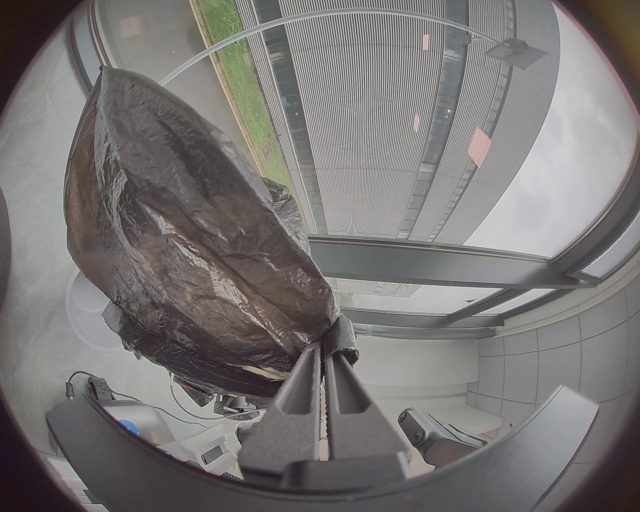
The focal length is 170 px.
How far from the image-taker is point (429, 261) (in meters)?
0.64

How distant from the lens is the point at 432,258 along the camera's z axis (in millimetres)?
645

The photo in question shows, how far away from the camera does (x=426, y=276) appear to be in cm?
61.7

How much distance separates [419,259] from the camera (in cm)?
65.8

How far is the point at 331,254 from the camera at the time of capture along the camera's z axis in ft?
2.45

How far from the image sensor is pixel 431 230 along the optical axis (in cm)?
69.3

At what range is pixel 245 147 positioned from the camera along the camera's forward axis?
0.43 metres

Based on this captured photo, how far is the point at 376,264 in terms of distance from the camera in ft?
2.28

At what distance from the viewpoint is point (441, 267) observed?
61.8cm
